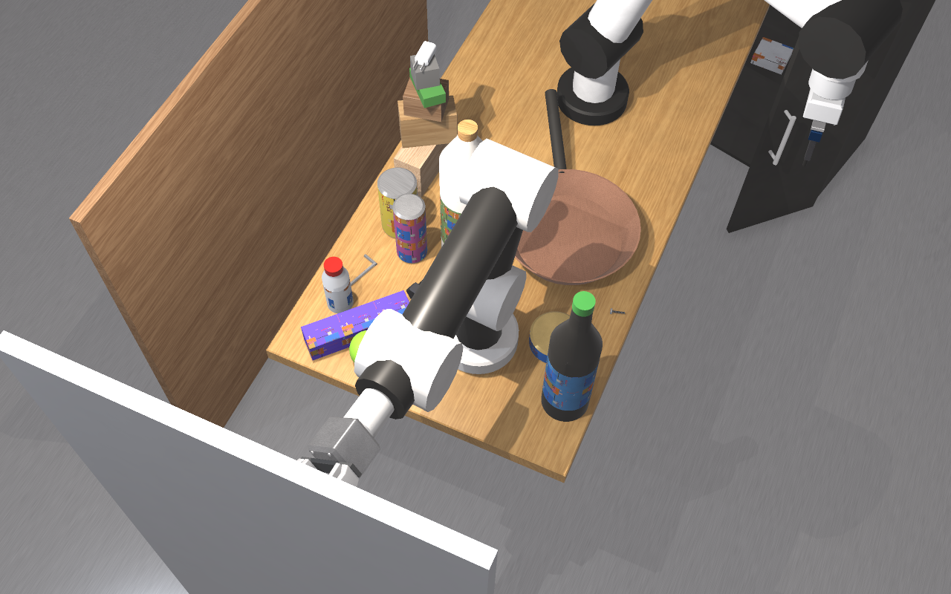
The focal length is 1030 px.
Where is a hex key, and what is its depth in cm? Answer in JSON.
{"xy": [366, 270], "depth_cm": 174.9}
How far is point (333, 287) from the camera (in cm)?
164.1
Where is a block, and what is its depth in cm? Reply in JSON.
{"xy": [428, 128], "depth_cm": 176.0}
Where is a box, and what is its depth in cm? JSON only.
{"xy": [348, 325], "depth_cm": 165.1}
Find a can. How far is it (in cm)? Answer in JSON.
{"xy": [410, 228], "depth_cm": 167.2}
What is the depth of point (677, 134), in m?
1.924
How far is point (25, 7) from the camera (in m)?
3.066
